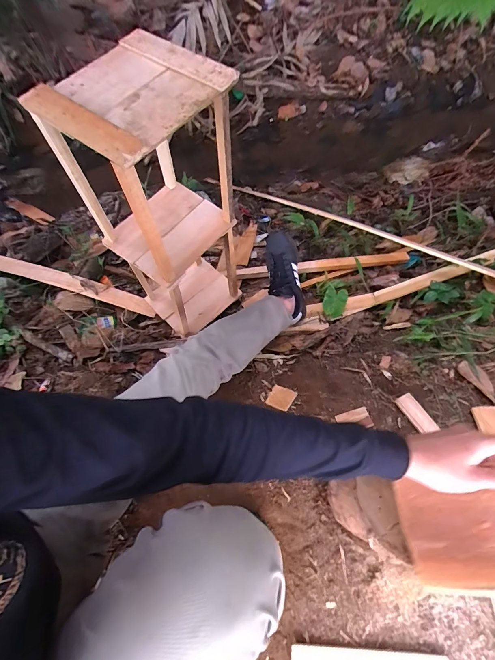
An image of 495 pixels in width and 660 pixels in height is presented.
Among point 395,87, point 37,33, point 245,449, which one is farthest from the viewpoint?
point 395,87

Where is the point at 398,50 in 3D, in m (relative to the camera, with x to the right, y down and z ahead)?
(0.814, -1.502, 1.741)

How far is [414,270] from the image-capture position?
1140 millimetres

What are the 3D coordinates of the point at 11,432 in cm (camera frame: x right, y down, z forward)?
(-17.3, 7.5, 23.6)

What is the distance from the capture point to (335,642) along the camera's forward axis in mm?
549

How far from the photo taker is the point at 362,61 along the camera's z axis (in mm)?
1777

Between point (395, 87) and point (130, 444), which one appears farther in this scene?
point (395, 87)

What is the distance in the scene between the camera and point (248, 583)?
0.783 ft

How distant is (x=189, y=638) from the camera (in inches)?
8.48

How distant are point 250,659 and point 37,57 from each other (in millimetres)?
2430

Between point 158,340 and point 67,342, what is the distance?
0.857ft

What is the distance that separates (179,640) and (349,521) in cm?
41.2

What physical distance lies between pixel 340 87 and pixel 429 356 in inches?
67.06

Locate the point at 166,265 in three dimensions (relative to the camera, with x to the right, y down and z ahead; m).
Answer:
(-0.162, -0.130, 0.652)

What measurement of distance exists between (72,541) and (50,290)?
2.680 ft

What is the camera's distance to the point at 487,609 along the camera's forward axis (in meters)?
0.539

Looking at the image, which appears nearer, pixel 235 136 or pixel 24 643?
pixel 24 643

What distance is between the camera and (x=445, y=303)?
916mm

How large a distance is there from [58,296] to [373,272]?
1038 millimetres

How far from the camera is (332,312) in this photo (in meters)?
0.979

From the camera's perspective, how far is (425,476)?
0.366 meters

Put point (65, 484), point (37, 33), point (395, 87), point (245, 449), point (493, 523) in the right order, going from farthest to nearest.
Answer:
1. point (395, 87)
2. point (37, 33)
3. point (493, 523)
4. point (245, 449)
5. point (65, 484)
